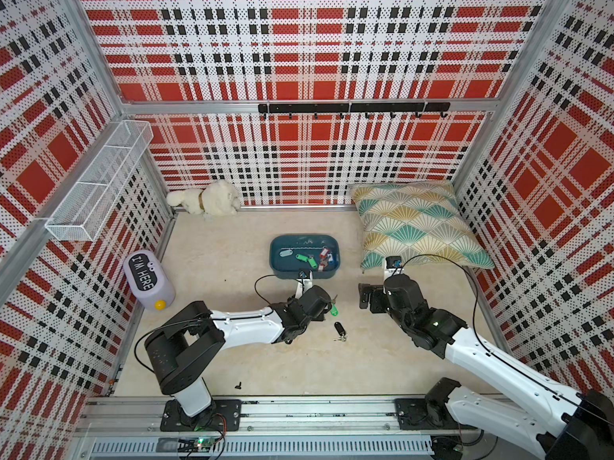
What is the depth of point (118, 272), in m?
0.924
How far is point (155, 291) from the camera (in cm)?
88.1
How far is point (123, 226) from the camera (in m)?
0.950
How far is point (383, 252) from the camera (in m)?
0.944
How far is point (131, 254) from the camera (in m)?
0.968
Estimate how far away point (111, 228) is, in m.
0.893
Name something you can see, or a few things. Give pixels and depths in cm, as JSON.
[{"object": "black key tag with key", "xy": [339, 329], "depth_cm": 90.2}, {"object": "white plush toy", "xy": [219, 199], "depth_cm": 112.9}]
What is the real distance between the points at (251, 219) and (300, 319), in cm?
64.1
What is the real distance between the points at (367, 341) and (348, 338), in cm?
5.7
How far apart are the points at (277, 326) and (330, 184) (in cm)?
76.8
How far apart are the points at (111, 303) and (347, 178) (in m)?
0.950
